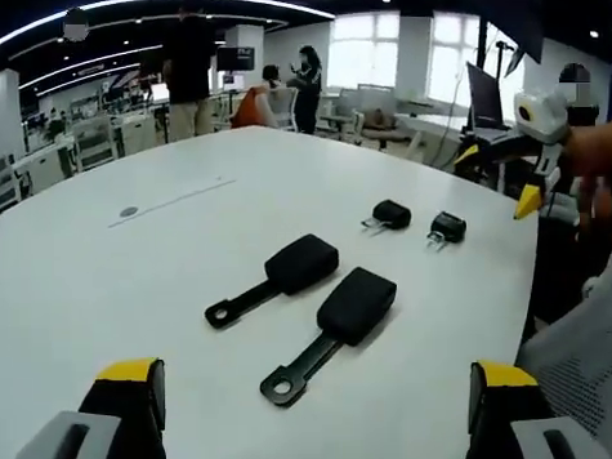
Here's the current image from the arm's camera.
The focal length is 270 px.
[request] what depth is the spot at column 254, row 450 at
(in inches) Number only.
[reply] 5.5
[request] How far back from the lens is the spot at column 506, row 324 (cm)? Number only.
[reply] 22.9
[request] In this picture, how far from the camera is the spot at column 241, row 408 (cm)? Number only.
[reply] 17.0
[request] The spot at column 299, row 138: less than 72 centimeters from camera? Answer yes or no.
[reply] no
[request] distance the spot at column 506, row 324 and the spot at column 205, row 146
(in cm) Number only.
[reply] 89.1
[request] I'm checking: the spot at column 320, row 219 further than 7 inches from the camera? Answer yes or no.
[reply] yes
